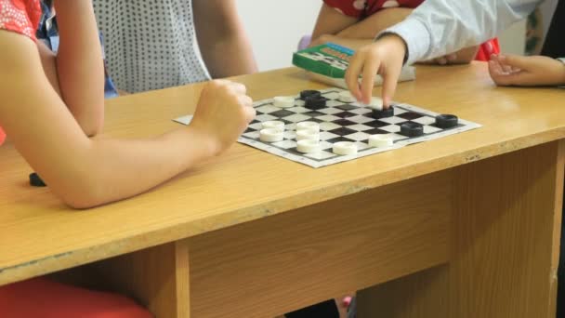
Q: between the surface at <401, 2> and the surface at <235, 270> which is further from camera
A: surface at <401, 2>
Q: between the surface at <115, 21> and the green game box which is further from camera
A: surface at <115, 21>
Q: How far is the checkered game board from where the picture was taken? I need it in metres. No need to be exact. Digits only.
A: 1.8
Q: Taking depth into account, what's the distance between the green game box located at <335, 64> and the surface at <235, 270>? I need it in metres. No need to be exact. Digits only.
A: 0.4
